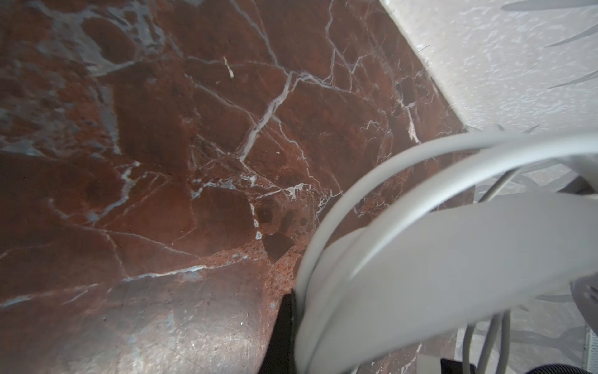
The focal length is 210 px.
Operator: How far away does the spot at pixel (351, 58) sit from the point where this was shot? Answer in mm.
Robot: Roughly 218 mm.
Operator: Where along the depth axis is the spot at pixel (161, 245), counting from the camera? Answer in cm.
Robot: Roughly 12.2 cm.
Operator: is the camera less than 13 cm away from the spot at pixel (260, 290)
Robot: No.
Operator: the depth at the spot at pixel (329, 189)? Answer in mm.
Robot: Roughly 210 mm.
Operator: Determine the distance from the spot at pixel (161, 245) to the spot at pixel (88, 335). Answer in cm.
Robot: Roughly 4.9 cm.
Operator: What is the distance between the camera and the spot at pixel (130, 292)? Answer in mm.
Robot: Roughly 115 mm.
